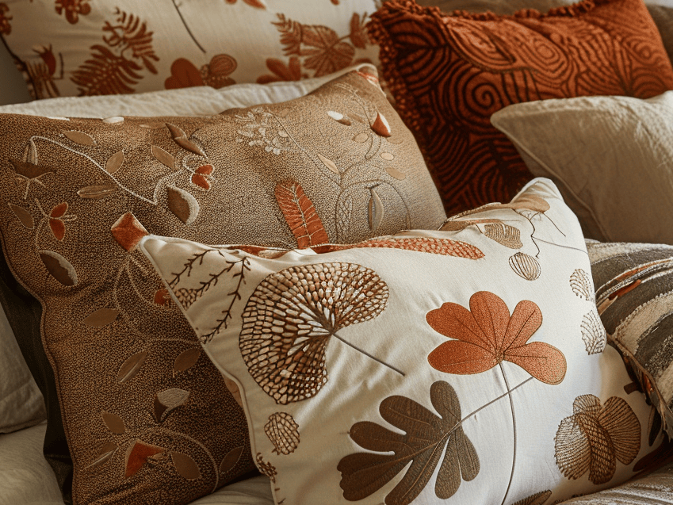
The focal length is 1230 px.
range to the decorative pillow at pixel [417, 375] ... 3.7 feet
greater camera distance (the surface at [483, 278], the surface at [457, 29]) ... the surface at [457, 29]
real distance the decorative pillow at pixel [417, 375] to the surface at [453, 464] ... 0.3 feet
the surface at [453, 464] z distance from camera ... 3.7 feet
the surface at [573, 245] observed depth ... 4.2 feet
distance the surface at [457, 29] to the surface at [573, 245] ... 1.4 feet
